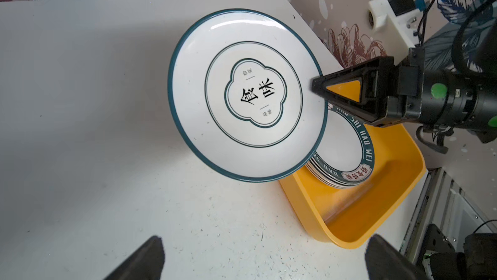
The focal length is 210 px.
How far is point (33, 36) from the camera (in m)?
0.32
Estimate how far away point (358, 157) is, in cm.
43.3
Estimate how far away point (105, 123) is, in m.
0.30
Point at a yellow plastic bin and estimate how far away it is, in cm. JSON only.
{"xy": [342, 216], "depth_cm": 39.2}
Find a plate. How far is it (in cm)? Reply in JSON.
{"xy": [250, 115], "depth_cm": 23.1}
